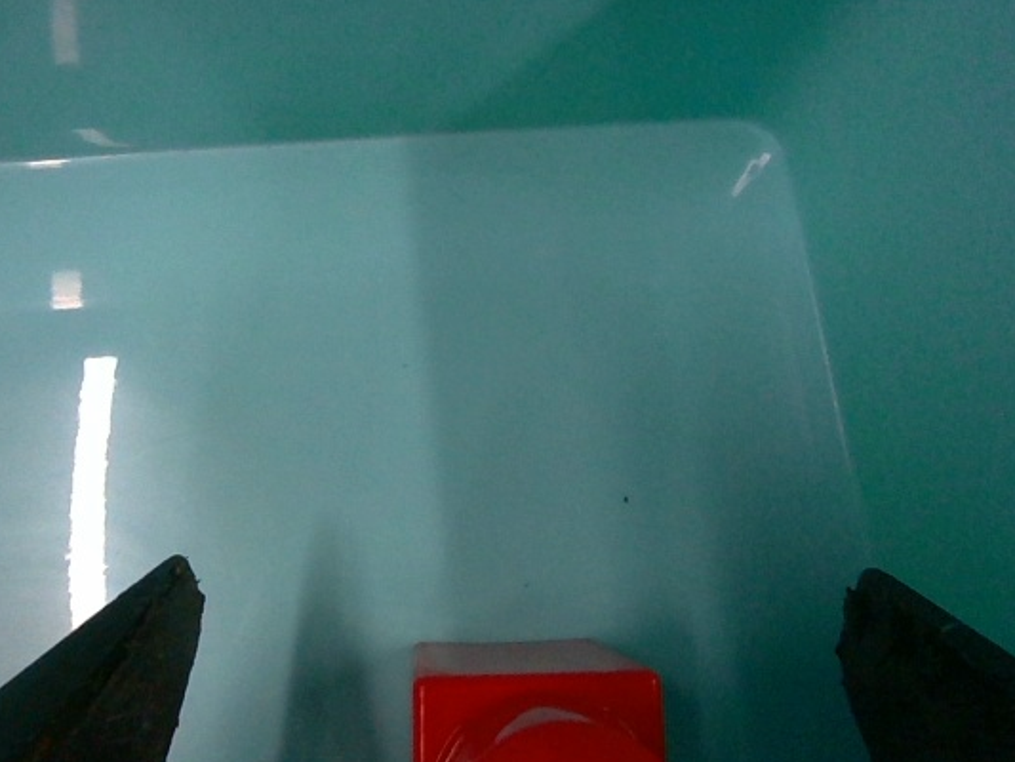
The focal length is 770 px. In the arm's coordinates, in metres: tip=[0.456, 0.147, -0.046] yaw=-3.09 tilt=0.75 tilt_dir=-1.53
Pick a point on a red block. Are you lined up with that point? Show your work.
Red block: pixel (536, 730)
Where the gripper would land, going straight down: (500, 554)
Gap right in the image ≈ 0.001 m
Gap up in the image ≈ -0.018 m
Image right, in the arm's axes = (cos(yaw), sin(yaw)) = (cos(-3.09), sin(-3.09)) = (-0.999, -0.052)
Image up, in the arm's axes = (-sin(yaw), cos(yaw)) = (0.052, -0.999)
Move = gap right * image right + gap up * image up = 0.001 * (-0.999, -0.052) + (-0.018) * (0.052, -0.999) = (-0.002, 0.018) m
New position = tip + move = (0.456, 0.147) + (-0.002, 0.018) = (0.454, 0.165) m
Distance to move = sqrt((-0.002)^2 + 0.018^2) = 0.018 m
Lined up (within 0.02 m)? 0.018 < 0.02, so yes
